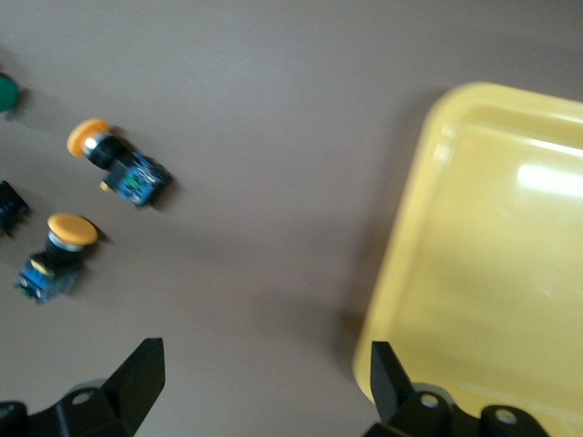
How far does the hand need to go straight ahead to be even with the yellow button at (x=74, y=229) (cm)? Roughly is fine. 15cm
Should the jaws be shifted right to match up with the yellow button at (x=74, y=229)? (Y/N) N
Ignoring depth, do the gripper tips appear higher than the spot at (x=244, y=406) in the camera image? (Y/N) Y
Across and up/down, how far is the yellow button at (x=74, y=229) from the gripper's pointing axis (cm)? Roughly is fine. left: 18cm, then up: 3cm
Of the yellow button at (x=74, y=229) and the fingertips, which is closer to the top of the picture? the yellow button at (x=74, y=229)
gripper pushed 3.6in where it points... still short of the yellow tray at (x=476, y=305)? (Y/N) Y
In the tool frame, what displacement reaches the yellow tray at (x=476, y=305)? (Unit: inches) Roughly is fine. right: 6in, then down: 1in, then forward: 5in
